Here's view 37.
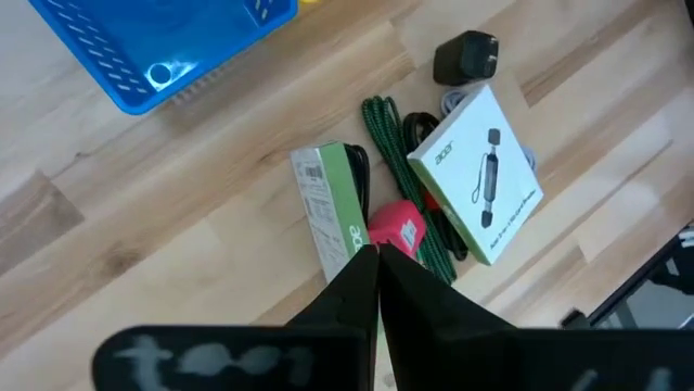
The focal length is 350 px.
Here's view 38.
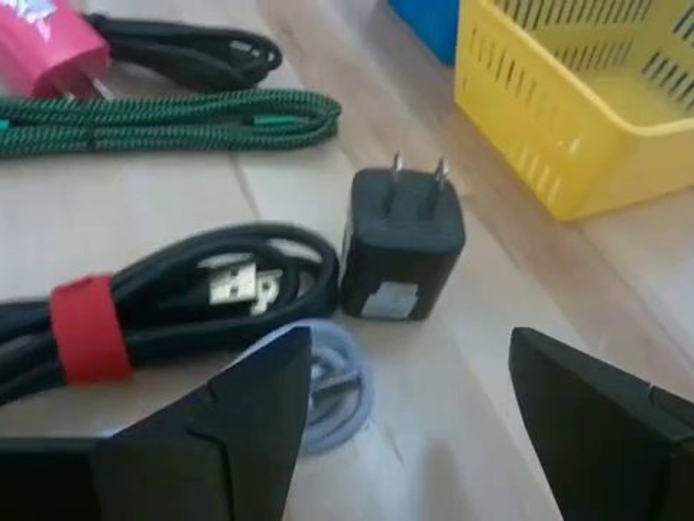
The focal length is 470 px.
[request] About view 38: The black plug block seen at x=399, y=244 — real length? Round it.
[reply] Somewhere around 2 inches.
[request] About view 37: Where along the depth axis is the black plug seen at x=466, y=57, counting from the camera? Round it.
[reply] 10 inches or so.
